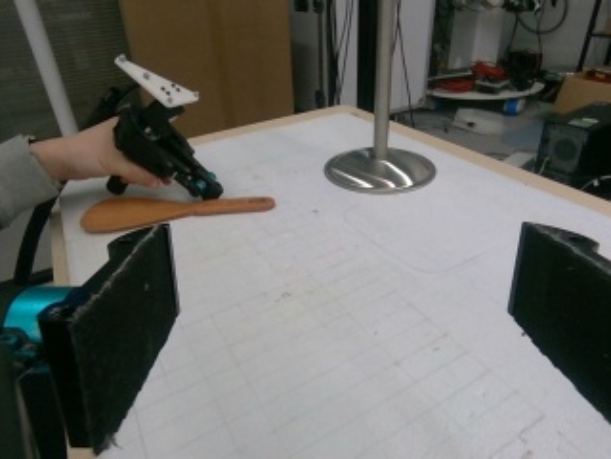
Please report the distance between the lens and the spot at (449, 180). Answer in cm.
52.2

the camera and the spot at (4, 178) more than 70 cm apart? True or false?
False.

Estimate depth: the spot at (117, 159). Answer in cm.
46.8

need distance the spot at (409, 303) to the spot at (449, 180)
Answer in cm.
24.2

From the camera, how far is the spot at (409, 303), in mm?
336

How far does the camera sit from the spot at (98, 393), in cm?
6.6

